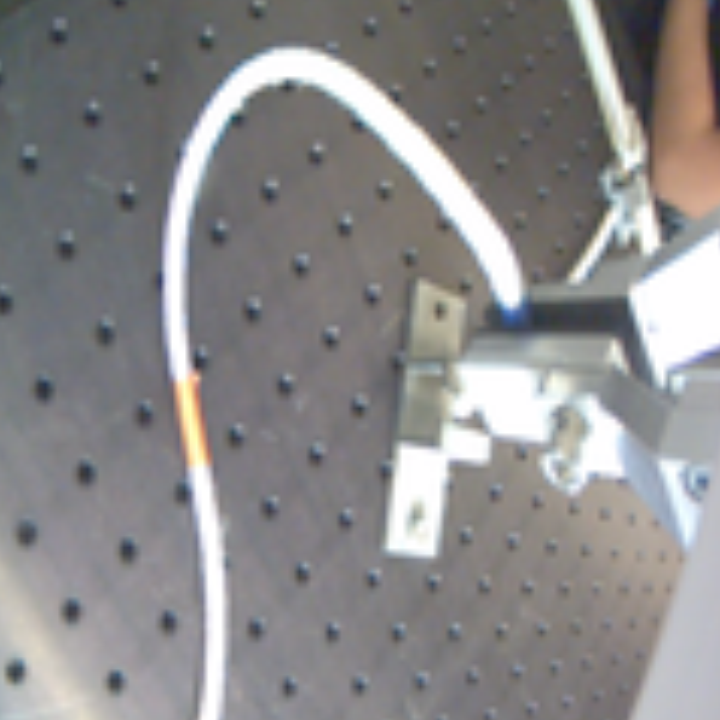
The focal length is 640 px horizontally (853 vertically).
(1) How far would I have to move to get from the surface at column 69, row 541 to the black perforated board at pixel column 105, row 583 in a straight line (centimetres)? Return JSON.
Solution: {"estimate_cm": 1.6}
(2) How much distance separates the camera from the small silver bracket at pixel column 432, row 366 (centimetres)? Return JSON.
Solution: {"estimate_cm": 25.8}
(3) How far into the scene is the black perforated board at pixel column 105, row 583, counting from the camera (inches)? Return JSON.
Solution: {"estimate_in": 7.7}
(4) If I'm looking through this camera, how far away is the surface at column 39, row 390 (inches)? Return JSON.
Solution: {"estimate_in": 7.5}
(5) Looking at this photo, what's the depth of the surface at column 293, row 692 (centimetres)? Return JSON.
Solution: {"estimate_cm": 23.7}
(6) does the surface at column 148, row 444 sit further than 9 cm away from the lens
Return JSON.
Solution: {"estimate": true}
